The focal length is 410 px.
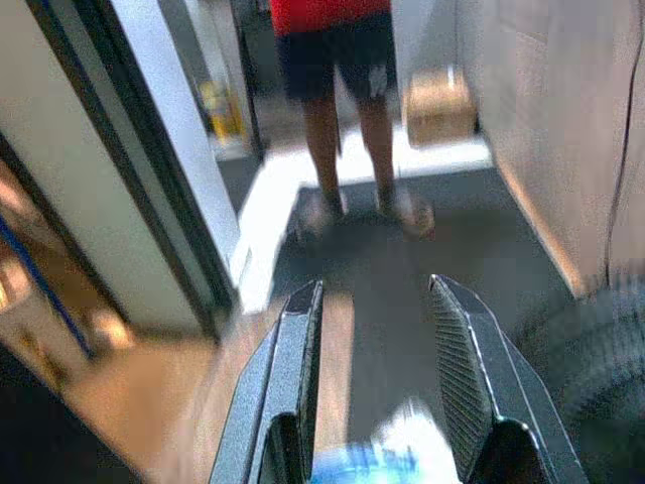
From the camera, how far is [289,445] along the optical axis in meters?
0.071

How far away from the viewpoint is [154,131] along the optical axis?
0.870 meters

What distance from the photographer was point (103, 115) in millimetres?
756

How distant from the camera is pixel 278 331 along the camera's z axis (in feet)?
0.289

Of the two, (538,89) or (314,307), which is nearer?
(314,307)

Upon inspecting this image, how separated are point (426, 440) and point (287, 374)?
2.700 ft

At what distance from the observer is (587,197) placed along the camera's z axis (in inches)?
36.16

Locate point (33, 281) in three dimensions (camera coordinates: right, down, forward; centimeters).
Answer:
(-69.8, 9.7, 97.7)

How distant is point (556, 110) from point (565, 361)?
0.876m

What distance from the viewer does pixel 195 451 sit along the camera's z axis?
868 millimetres

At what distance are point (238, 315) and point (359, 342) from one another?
14.04 inches

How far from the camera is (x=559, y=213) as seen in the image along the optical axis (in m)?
1.063

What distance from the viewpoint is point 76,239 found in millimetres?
956

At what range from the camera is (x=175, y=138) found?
94.0 centimetres

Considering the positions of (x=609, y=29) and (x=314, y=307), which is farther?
(x=609, y=29)

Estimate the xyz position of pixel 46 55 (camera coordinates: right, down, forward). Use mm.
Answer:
(-486, -322, 714)

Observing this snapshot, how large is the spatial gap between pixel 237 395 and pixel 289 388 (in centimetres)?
1.1

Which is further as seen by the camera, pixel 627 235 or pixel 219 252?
pixel 219 252

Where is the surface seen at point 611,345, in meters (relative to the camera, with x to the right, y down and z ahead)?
(0.232, 0.085, 0.333)

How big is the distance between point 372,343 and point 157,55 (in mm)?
815

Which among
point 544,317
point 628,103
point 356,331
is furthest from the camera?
point 356,331

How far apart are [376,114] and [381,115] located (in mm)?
17

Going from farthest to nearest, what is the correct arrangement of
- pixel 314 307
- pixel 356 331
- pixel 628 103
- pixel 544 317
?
pixel 356 331 > pixel 628 103 > pixel 544 317 > pixel 314 307
